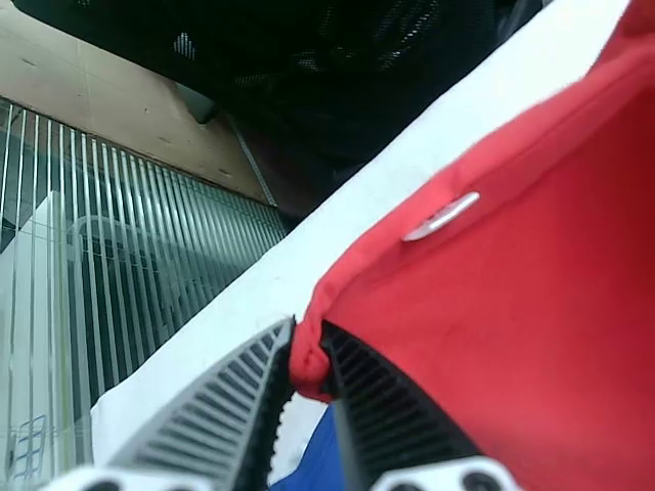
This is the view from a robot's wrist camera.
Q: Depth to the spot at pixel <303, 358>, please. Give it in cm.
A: 11.9
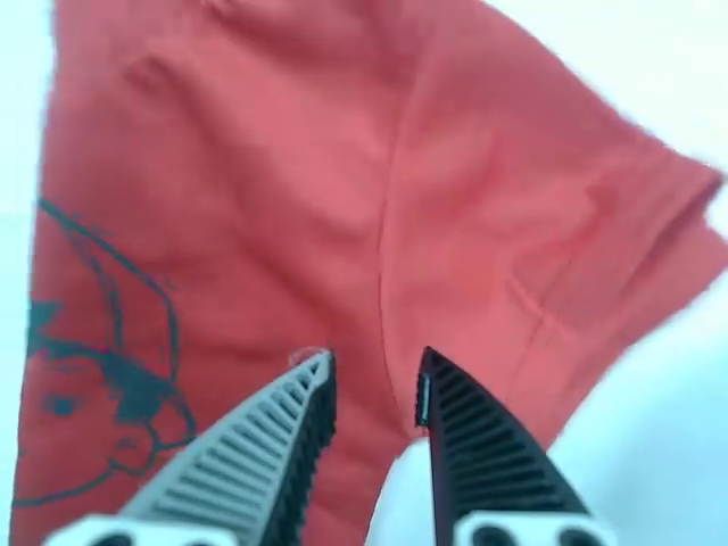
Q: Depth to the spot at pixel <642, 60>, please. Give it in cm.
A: 15.6
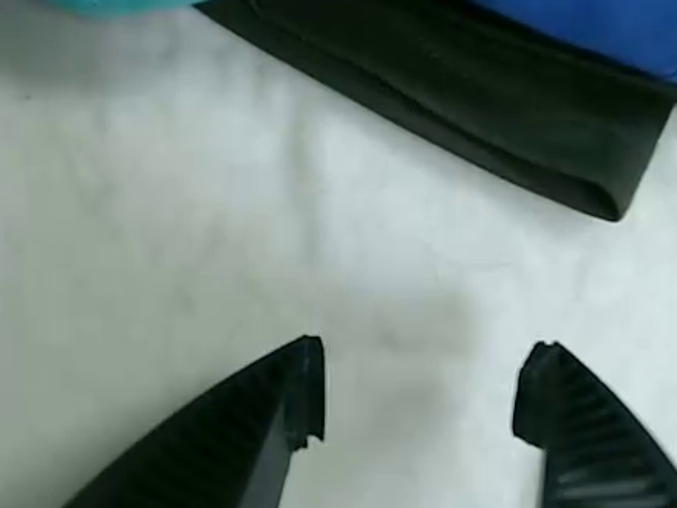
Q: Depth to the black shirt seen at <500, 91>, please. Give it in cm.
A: 15.7
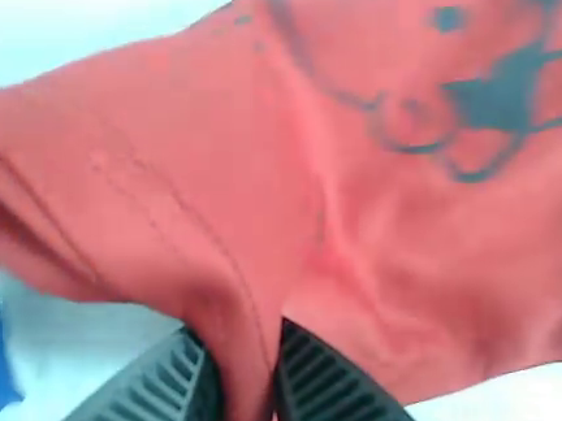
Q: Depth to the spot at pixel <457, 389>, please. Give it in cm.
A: 19.0
